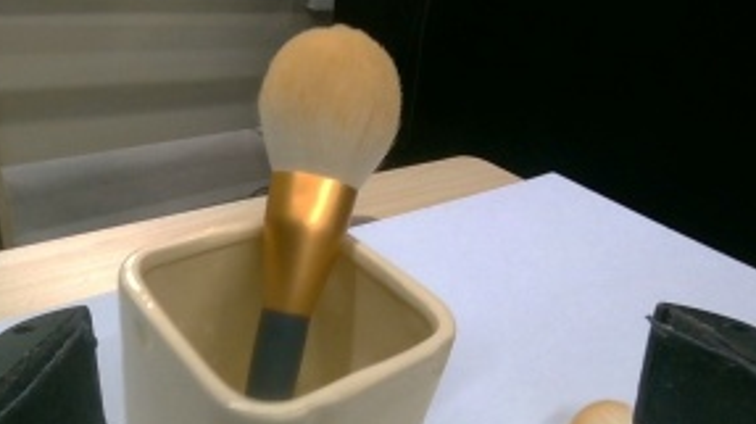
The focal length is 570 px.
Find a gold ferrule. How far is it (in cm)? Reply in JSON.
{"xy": [309, 204], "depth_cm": 18.3}
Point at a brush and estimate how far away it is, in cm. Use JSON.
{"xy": [330, 98], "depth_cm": 17.4}
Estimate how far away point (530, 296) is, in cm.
39.2
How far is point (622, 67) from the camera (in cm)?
100.0
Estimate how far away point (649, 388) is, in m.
0.09
